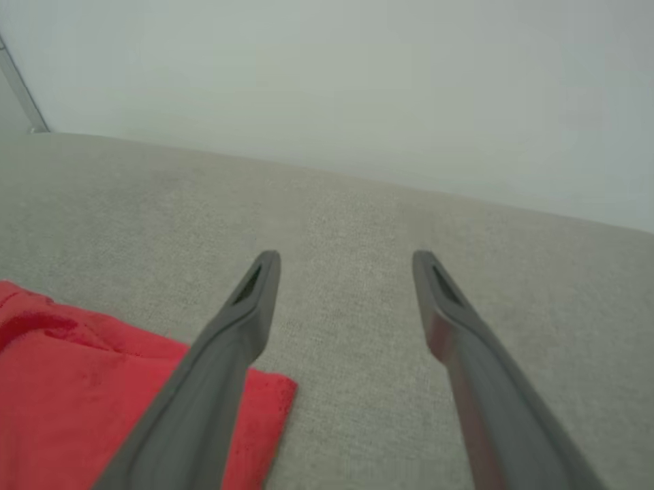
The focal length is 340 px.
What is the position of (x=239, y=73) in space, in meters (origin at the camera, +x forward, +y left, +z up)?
(0.608, 0.159, 0.314)

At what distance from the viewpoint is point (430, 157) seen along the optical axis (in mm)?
583

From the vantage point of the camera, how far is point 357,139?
1.997 feet

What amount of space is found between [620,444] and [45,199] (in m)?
0.575

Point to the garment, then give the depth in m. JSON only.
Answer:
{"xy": [43, 394], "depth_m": 0.194}

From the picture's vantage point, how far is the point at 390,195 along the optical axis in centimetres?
41.4

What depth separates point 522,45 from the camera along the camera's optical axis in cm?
43.9

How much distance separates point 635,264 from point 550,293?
0.129m

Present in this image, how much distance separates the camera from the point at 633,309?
0.903 ft

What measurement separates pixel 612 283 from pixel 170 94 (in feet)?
2.596

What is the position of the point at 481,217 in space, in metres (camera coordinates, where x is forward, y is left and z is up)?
(0.381, -0.181, 0.032)

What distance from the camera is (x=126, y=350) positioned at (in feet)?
0.773

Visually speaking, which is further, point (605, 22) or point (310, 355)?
point (605, 22)

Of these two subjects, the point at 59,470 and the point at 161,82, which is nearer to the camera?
the point at 59,470

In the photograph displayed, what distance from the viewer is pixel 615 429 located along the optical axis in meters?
0.201

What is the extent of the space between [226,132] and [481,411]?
0.732m

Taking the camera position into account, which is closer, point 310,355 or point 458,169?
point 310,355

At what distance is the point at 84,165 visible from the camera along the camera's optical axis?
461mm
